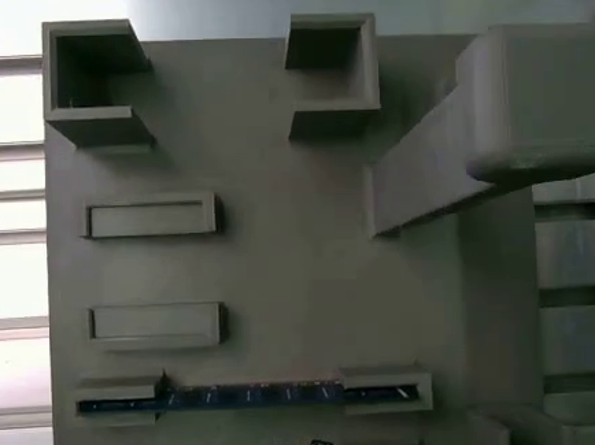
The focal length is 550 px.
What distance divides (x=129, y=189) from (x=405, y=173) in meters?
0.120

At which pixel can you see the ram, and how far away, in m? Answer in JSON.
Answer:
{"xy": [257, 396], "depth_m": 0.214}

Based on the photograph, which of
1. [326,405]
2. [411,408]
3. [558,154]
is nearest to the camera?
[558,154]

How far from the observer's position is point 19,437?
22.5 cm

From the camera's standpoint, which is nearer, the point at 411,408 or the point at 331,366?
the point at 411,408

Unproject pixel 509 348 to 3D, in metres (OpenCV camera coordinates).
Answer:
(0.094, 0.056, 0.243)

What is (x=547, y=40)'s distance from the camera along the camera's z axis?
0.110 metres

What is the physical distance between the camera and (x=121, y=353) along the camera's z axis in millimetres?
227

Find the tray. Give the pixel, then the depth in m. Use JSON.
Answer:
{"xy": [283, 285], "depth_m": 0.237}

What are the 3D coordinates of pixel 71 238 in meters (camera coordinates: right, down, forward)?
(-0.098, 0.007, 0.232)

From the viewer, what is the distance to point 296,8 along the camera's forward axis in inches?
10.14

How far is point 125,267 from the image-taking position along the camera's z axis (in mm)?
232

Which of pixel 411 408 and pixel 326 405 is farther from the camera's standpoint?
pixel 326 405

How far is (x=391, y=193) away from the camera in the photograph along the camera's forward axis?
8.20 inches

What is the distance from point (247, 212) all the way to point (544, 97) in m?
0.149

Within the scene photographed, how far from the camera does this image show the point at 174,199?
0.740 feet

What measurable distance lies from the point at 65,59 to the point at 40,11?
55 mm

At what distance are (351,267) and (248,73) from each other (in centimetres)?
9.7

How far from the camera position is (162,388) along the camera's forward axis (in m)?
0.220
